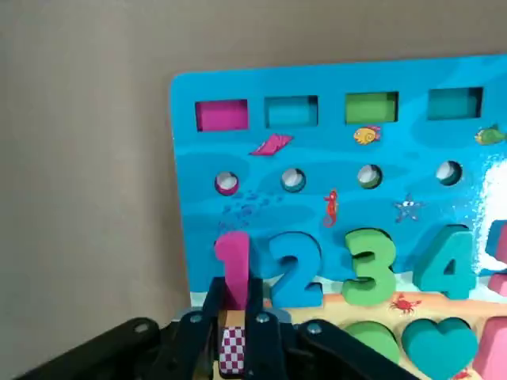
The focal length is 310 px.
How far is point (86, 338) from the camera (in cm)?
18.0
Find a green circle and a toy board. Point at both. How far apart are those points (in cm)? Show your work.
Green circle: at (374, 334), depth ≈ 16.1 cm
Toy board: at (345, 184), depth ≈ 15.0 cm
Difference across the image ≈ 8.1 cm
Depth difference = 16.1 - 15.0 = 1.1 cm
Straight-line distance = √(difference across the image² + depth difference²) = √(8.1² + 1.1²) = 8.2 cm
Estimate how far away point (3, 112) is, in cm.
15.4
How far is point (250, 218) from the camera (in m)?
0.15
